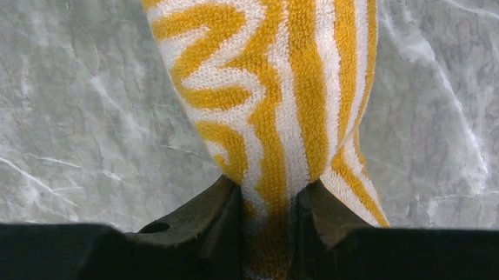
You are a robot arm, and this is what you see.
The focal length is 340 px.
1. What is the current distance between the fingertips and the striped towel at pixel 261,63 (inches)?
Around 2.4 inches.
